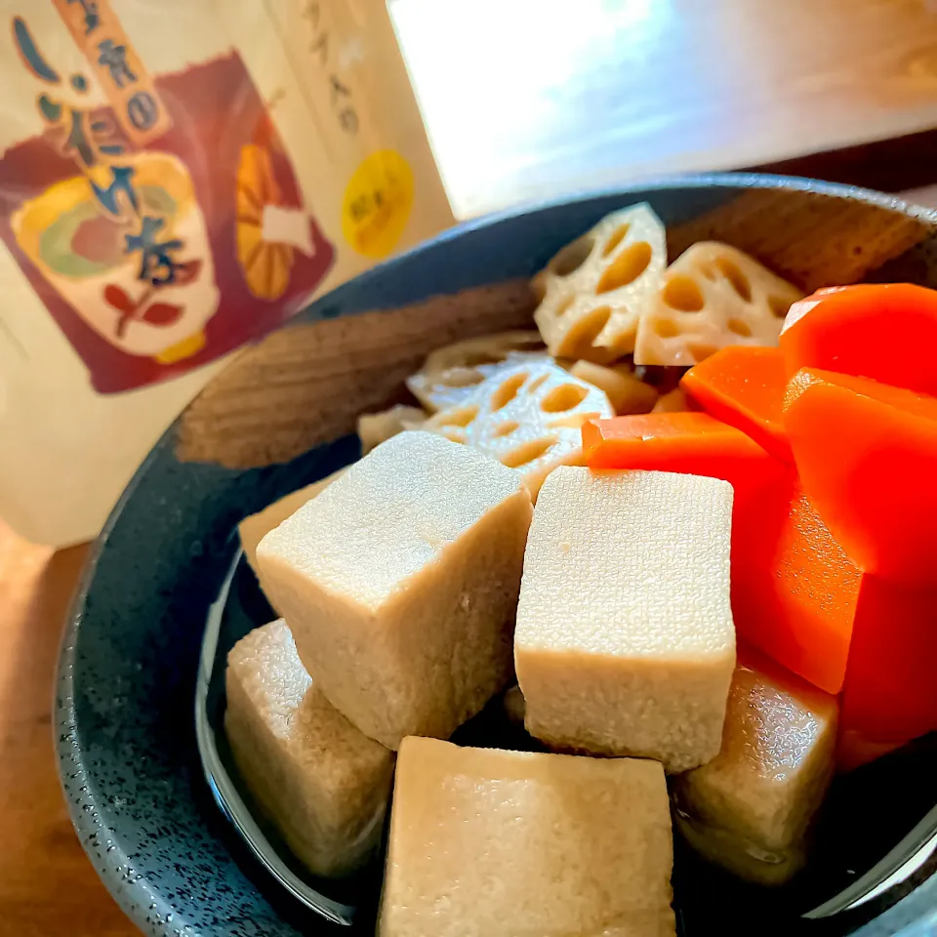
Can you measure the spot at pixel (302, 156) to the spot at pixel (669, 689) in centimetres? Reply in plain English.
~9.4 cm
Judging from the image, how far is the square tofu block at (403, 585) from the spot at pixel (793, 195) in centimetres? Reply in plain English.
The distance is about 7.9 cm.
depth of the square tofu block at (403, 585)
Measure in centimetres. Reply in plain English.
The square tofu block at (403, 585) sits about 13.8 cm away.
